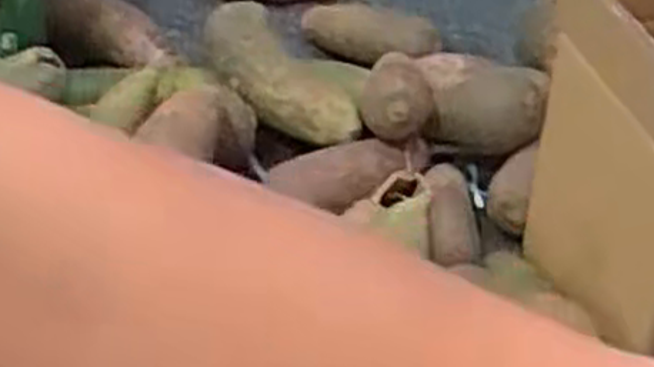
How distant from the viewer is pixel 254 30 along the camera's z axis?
1.025 metres

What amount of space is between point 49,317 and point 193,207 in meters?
0.040

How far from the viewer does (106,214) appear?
25.3cm

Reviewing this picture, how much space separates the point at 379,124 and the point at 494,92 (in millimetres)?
113

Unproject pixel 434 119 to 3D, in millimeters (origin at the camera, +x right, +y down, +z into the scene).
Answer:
(101, -60, 984)

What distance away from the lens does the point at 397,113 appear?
3.170 feet

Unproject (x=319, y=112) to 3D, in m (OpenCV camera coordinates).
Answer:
(-0.007, -0.068, 0.997)

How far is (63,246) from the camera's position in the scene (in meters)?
0.250

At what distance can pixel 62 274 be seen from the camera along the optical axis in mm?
252

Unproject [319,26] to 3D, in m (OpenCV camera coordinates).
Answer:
(-0.008, -0.171, 1.144)

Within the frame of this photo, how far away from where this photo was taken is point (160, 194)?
0.258 meters

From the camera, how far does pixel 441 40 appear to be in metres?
1.123

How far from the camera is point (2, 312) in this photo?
9.88 inches

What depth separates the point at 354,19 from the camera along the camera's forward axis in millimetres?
1151
